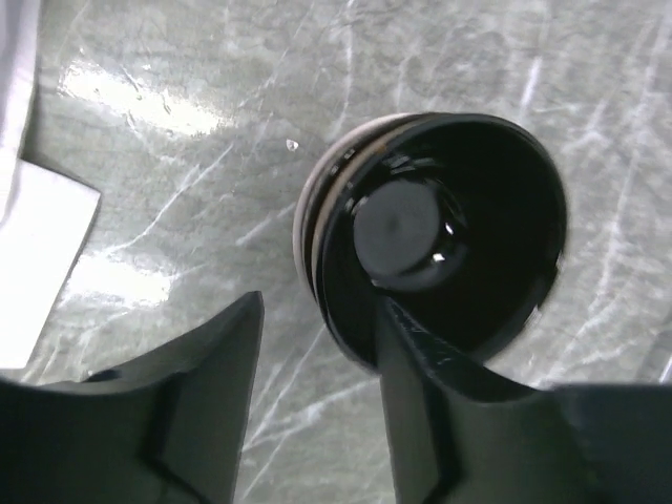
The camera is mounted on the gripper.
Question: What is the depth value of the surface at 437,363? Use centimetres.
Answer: 8.5

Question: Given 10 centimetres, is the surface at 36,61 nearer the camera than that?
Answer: No.

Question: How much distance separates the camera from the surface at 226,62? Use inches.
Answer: 8.7

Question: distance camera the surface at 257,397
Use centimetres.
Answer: 27.3

